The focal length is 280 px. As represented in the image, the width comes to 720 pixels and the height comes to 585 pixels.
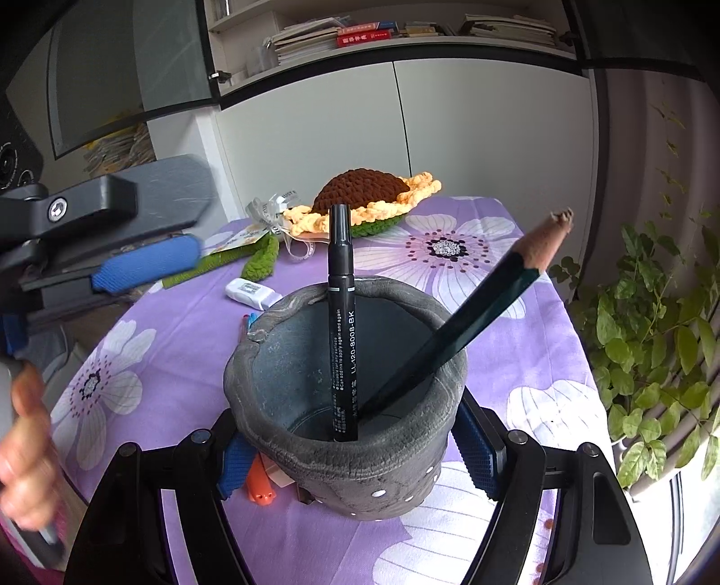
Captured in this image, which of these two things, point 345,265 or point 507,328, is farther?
point 507,328

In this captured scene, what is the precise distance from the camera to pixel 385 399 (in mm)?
93

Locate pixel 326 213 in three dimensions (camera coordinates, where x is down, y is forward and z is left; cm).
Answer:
(-11.3, 32.0, 3.7)

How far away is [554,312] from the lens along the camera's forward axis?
199 millimetres

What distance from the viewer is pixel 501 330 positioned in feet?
0.649

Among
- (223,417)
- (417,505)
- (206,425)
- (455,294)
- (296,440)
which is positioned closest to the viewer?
(296,440)

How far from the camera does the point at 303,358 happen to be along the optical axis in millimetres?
107

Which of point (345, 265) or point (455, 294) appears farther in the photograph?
point (455, 294)

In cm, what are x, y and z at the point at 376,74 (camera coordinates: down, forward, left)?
(-55.1, 48.2, -4.4)

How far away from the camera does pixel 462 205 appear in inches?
16.37

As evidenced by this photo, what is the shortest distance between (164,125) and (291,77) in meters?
0.424

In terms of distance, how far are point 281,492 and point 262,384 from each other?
89 mm

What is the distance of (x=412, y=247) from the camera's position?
0.326m

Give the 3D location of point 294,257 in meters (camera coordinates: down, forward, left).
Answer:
(-0.062, 0.332, 0.078)

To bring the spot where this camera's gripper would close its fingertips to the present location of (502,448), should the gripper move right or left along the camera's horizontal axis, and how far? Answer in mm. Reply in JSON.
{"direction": "right", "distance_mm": 42}

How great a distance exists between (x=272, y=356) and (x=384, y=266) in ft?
0.735

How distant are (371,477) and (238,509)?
12.5 cm

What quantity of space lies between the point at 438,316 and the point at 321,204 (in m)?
0.282

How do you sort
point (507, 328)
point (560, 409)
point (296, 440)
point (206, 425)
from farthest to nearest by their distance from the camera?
1. point (507, 328)
2. point (206, 425)
3. point (560, 409)
4. point (296, 440)

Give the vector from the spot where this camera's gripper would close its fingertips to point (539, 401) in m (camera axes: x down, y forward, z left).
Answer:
(0.023, 0.013, -0.115)

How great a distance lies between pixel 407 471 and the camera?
2.51 inches

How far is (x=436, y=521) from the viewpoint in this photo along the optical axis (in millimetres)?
105

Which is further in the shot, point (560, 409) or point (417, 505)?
point (560, 409)

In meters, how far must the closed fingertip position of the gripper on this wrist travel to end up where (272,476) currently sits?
0.077

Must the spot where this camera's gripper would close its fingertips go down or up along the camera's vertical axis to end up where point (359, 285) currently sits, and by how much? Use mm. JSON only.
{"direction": "up", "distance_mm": 44}

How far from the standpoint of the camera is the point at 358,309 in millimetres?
104

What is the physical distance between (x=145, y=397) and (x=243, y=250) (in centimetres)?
24.3
